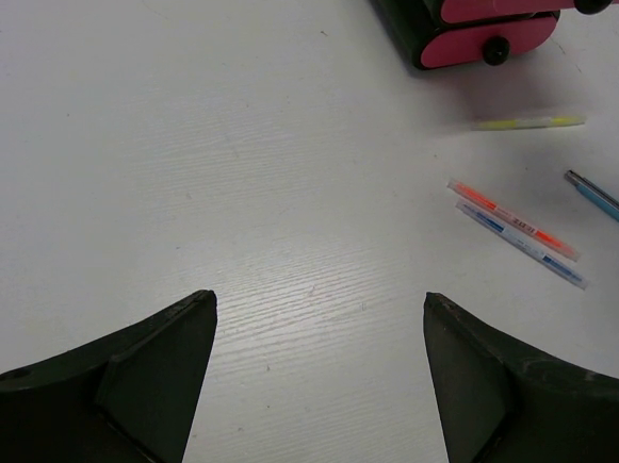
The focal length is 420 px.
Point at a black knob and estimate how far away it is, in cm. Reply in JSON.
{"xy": [494, 50], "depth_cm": 46.3}
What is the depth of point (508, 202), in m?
0.441
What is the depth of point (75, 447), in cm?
6.9
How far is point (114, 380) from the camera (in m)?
0.082
